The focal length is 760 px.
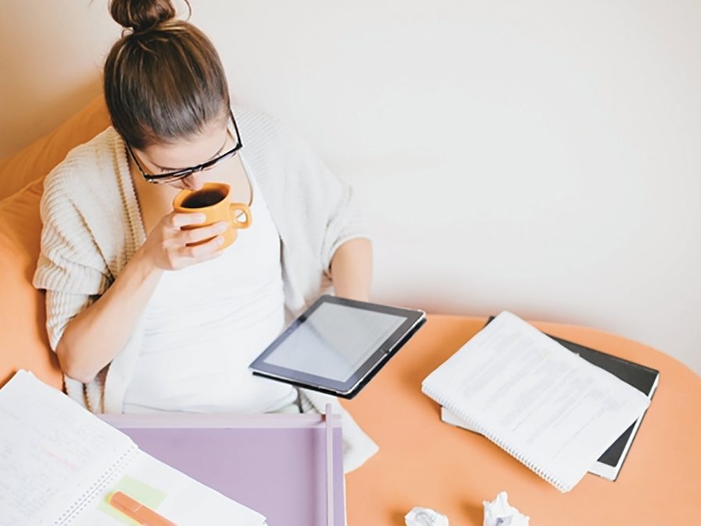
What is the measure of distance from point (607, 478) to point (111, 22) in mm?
1168

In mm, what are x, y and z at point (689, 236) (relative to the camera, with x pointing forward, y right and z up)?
(1437, 652, 51)

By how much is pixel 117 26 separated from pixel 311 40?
14.4 inches

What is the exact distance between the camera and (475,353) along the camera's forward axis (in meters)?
1.33

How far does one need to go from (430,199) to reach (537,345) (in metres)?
0.36

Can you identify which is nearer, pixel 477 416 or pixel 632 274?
pixel 477 416

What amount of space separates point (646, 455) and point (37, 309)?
0.99 metres

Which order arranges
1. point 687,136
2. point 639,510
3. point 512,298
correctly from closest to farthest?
point 639,510, point 687,136, point 512,298

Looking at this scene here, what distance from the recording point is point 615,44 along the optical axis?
125 cm

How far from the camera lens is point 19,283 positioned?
3.85ft

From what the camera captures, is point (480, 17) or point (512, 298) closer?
point (480, 17)

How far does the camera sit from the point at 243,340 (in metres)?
1.27

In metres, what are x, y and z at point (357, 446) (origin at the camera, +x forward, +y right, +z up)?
(1.23, 0.01, -0.30)

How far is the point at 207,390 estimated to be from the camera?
1.26 meters

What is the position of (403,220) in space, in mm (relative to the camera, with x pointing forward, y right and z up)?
(1533, 107, 87)

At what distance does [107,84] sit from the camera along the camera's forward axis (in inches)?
40.4

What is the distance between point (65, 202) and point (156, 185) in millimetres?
137

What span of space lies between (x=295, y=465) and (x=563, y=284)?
0.75 m

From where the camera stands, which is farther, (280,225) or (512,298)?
(512,298)

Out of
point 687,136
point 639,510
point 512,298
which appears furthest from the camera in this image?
point 512,298

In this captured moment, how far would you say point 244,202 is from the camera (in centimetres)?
125

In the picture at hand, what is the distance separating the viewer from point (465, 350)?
1342mm

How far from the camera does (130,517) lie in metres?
0.97
